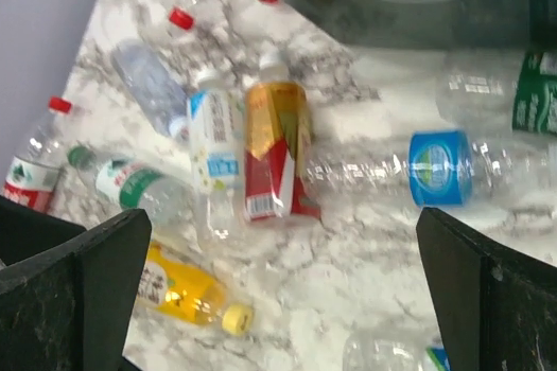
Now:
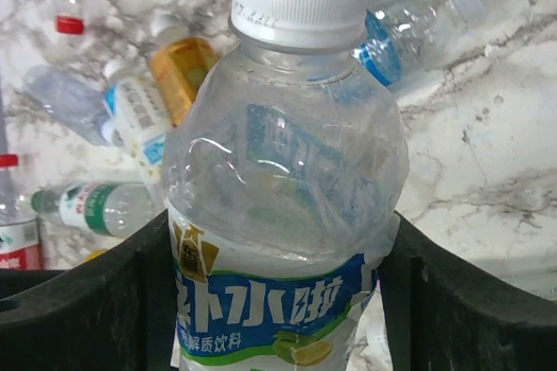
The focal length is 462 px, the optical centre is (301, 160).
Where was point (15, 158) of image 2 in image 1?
[68, 106]
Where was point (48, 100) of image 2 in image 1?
[128, 72]
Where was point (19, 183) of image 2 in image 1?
[59, 129]
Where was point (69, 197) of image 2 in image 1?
[113, 166]
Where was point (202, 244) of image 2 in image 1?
moved
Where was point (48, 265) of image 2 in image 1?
[51, 215]
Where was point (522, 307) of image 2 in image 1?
on the gripper
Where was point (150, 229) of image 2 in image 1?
on the gripper
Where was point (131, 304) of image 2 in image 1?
on the gripper
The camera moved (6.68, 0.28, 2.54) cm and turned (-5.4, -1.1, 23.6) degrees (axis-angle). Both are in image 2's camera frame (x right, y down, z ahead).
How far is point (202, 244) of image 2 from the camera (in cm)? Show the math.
Same point in image 1: it moved, so can't triangulate
Estimated depth ≈ 10.8 cm
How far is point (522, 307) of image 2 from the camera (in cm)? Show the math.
Same point in image 1: it moves with the camera, so can't triangulate
Estimated depth ≈ 6.8 cm
